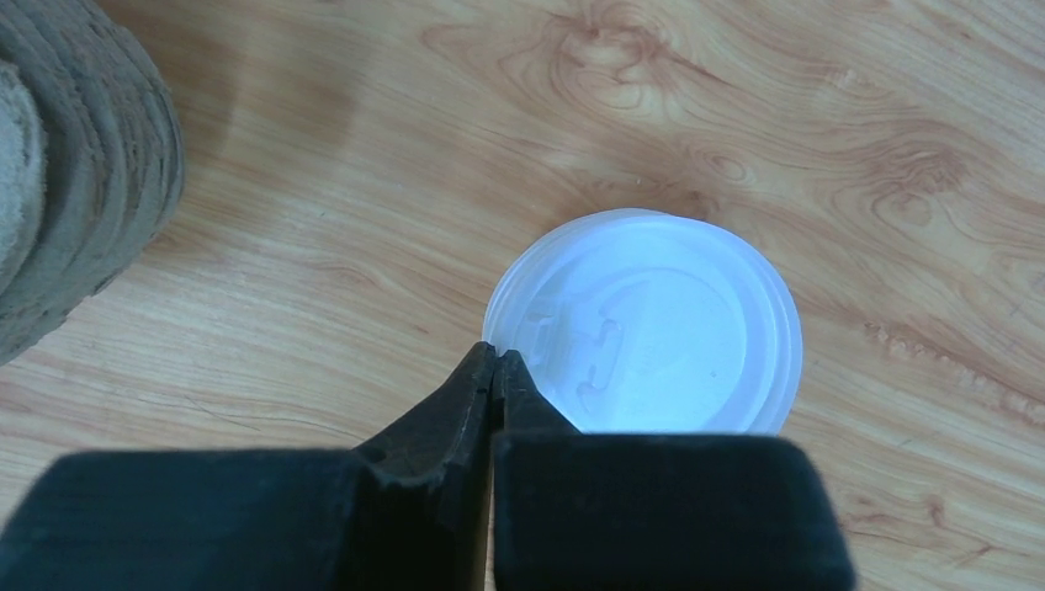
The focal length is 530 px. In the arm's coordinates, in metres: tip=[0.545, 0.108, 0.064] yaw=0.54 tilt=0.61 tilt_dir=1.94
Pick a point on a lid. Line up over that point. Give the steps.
Lid: at (643, 313)
Where the gripper would land: (488, 311)
Gap right in the picture ≈ 0.042 m
Gap up in the picture ≈ 0.011 m
Picture right, in the arm's axes = (cos(yaw), sin(yaw)) = (cos(0.54), sin(0.54)) = (0.858, 0.514)
Picture up, in the arm's axes = (-sin(yaw), cos(yaw)) = (-0.514, 0.858)
Move = gap right * picture right + gap up * picture up = 0.042 * (0.858, 0.514) + 0.011 * (-0.514, 0.858) = (0.030, 0.031) m
Goal = tip + move = (0.545, 0.108) + (0.030, 0.031) = (0.575, 0.139) m
Distance to move = sqrt(0.030^2 + 0.031^2) = 0.043 m
Already lined up (within 0.02 m)? 0.043 >= 0.02, so no
